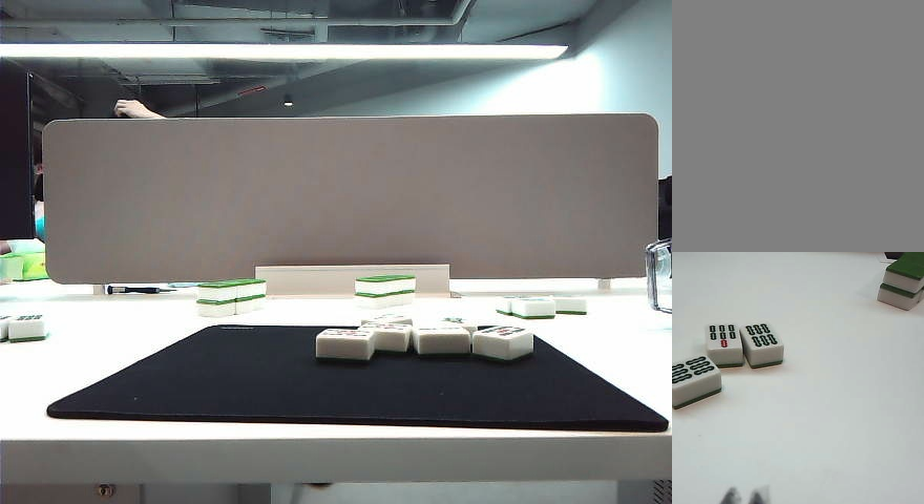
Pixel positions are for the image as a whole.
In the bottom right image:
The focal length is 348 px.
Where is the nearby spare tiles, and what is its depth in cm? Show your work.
Pixel: (720, 355)
Edge pixels: (705, 346), (741, 344)
Size in pixels = √((741 - 705)² + (346 - 344)²) = 36 px
Actual size ≈ 3.3 cm
Depth = focal length · actual size / size in pixels = 348 · 3.3 / 36 = 31.9 cm
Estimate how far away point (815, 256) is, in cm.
57.3
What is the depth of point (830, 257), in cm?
57.1
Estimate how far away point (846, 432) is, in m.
0.28
